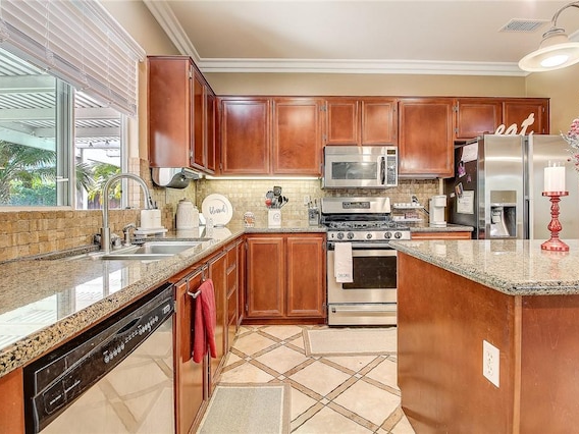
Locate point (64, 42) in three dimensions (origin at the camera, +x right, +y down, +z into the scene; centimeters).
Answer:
(-112, -87, 173)

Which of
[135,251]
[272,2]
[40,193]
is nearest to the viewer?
[40,193]

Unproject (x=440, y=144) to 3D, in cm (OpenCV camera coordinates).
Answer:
(159, -76, 354)

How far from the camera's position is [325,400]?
201 cm

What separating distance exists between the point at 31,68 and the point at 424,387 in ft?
7.69

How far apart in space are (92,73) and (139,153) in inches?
26.1

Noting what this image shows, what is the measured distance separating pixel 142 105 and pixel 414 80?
287 centimetres

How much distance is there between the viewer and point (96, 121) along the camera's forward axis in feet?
7.27

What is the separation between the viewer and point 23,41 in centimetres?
144

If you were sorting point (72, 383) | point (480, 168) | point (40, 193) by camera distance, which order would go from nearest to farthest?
point (72, 383)
point (40, 193)
point (480, 168)

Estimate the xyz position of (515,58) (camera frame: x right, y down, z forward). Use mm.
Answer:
(2422, -1699, 3601)

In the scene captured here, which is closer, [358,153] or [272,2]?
[272,2]

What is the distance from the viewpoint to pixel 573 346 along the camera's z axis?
100cm

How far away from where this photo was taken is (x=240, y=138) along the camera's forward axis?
11.6 feet

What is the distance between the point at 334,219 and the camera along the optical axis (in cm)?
363

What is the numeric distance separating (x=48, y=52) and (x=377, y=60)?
309 cm

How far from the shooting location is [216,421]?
1842 millimetres

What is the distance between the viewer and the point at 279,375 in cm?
231

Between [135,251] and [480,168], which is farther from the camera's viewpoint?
[480,168]

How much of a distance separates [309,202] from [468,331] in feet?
8.84

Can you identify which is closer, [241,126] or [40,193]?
[40,193]

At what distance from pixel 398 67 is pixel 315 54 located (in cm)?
96

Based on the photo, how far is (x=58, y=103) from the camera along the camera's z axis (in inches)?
72.0
